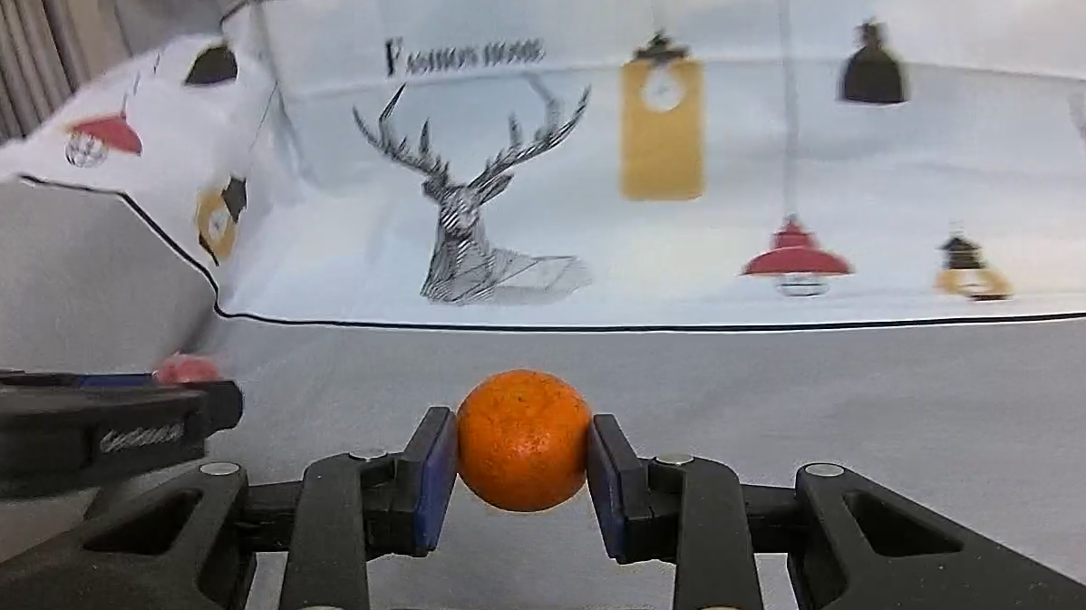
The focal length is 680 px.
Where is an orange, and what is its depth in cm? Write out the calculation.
Position in the image: (526, 423)
Endpoints: (524, 370), (524, 510)
Span in the image = 510 - 370 = 140 px
Actual span ≈ 2.9 cm
Depth = focal length · actual span / span in the image = 680 · 2.9 / 140 = 14.1 cm
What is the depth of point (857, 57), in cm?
46.2
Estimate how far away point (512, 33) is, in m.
0.52
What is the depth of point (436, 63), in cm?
53.3
